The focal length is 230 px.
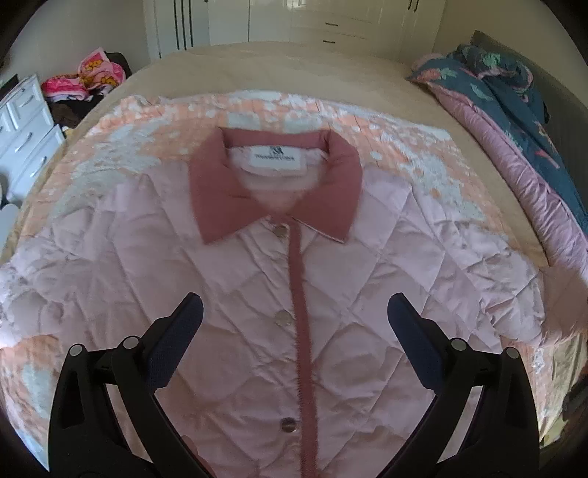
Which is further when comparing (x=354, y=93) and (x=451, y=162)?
(x=354, y=93)

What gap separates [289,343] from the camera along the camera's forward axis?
18.6 centimetres

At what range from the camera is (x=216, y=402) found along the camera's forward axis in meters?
0.146

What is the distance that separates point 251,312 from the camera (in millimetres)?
197

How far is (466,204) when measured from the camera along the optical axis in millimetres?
340

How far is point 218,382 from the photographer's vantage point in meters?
0.157

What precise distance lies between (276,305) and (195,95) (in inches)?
20.66

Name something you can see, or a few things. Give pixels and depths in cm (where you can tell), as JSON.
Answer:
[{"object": "teal-and-pink duvet", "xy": [515, 121]}, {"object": "beige bed", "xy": [294, 66], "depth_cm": 68.1}, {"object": "orange-and-white floral blanket", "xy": [128, 121], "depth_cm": 38.4}, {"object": "jacket", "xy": [294, 294], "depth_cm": 21.1}]

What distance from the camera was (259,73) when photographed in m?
0.603

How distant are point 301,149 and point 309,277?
194 mm

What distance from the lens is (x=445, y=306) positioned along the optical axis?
20.3 centimetres

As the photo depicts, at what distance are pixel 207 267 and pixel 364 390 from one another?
19.2cm

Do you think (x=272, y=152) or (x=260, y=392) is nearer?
(x=260, y=392)

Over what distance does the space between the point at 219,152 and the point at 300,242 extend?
0.164 metres

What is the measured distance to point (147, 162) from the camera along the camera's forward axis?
0.323 metres

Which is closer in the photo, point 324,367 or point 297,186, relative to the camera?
point 324,367

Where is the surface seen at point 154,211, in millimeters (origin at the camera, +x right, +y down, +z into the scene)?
(-171, -29, 238)

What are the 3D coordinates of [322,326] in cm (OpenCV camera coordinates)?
(2.6, 8.5, 19.7)
